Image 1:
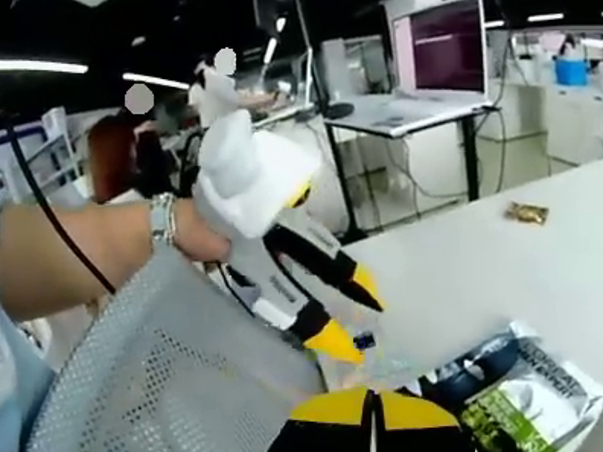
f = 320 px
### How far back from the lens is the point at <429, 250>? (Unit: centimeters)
37.9 centimeters.

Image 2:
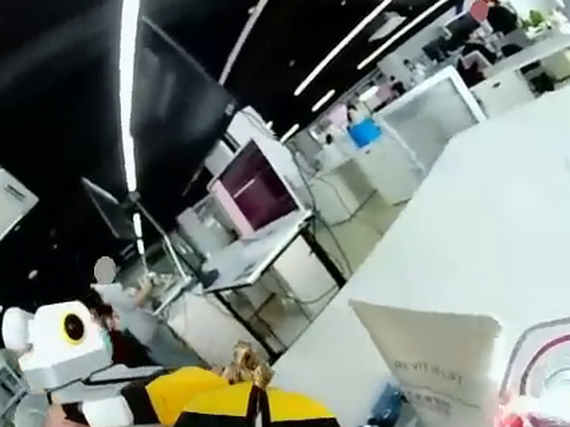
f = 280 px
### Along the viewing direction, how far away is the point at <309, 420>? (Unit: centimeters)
6.9 centimeters.

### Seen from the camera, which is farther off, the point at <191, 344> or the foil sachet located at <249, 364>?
The point at <191, 344>.

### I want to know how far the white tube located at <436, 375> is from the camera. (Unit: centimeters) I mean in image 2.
7.2 centimeters.

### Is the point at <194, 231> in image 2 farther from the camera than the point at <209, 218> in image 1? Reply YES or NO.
YES.

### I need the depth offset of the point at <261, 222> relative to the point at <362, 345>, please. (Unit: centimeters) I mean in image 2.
50.8 centimeters.

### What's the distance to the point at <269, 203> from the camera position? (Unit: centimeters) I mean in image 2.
78.6 centimeters.

